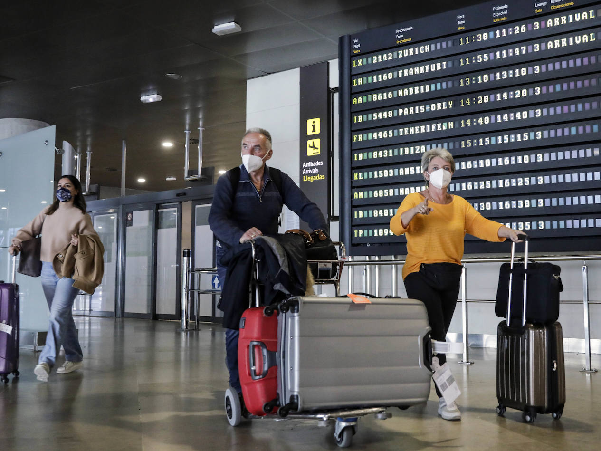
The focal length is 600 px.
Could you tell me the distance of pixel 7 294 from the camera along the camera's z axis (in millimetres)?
4813

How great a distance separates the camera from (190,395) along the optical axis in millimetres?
4047

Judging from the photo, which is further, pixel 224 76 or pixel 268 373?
pixel 224 76

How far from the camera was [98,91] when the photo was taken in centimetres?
962

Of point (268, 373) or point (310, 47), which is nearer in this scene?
point (268, 373)

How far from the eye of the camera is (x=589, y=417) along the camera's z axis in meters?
3.35

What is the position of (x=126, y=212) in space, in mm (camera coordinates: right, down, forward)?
(-3858, -284, 13239)

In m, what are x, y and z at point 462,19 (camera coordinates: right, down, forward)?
(1.57, -1.98, 5.75)

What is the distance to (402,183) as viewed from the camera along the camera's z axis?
6.05 metres

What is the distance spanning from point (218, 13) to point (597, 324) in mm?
5204

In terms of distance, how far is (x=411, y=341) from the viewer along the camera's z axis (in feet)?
8.99

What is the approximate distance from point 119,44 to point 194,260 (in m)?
4.91

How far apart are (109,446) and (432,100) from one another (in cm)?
446

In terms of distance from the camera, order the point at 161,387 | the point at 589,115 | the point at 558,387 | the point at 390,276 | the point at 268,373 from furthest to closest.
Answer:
the point at 390,276 → the point at 589,115 → the point at 161,387 → the point at 558,387 → the point at 268,373

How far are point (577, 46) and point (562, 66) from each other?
7.6 inches

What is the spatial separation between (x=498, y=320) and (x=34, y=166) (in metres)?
5.56

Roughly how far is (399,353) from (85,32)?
623cm

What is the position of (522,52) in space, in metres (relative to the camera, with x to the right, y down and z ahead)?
(2.03, -1.58, 5.44)

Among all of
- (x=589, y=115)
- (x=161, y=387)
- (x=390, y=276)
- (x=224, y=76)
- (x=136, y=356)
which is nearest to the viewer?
(x=161, y=387)

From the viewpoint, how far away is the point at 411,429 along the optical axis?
309cm

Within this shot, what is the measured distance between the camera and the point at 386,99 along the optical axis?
6179mm

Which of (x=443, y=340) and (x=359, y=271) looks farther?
(x=359, y=271)

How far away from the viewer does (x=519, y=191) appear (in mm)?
5388
